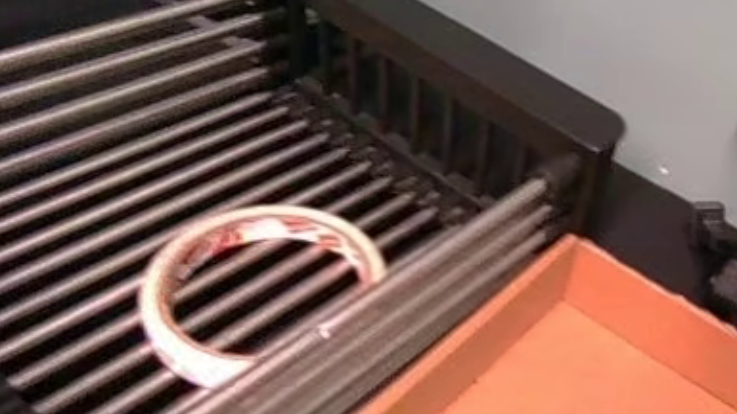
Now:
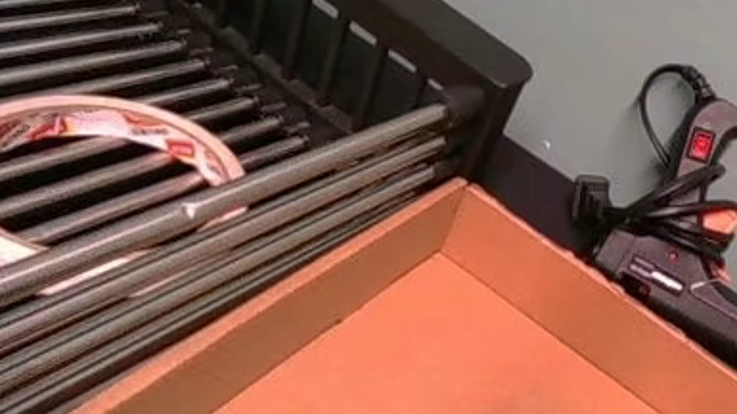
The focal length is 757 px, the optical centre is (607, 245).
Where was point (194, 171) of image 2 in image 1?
[342, 258]
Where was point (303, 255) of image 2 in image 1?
[433, 335]
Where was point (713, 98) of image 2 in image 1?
out of view
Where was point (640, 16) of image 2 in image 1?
[734, 41]
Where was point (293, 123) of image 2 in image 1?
[424, 195]
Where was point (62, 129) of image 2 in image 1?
[236, 239]
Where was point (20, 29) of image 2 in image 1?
[200, 148]
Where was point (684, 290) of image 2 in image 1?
out of view
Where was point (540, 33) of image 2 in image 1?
[642, 68]
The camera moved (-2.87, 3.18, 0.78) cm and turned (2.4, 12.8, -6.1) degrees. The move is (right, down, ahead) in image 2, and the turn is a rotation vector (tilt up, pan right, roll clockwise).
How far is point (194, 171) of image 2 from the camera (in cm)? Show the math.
In image 1: (342, 258)
Lens distortion: small
Without the rotation = (342, 258) rotated by (-2.4, -12.8, 6.1) degrees = (131, 252)
Disparity in y = 252 - 171 = 81 px
Pixels from centre = 252 - 245 = 7 px
Depth = (focal length * move down - pixels from centre * move ahead) / disparity = (757 * 3.18 - 7 * 0.78) / 81 = (2407.26 - 5.46) / 81 = 2401.8 / 81 = 29.7 cm
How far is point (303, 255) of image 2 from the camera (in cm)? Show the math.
In image 1: (433, 335)
Lens distortion: small
Without the rotation = (433, 335) rotated by (-2.4, -12.8, 6.1) degrees = (229, 346)
Disparity in y = 346 - 255 = 91 px
Pixels from centre = 346 - 245 = 101 px
Depth = (focal length * move down - pixels from centre * move ahead) / disparity = (757 * 3.18 - 101 * 0.78) / 91 = (2407.26 - 78.78) / 91 = 2328.48 / 91 = 25.6 cm
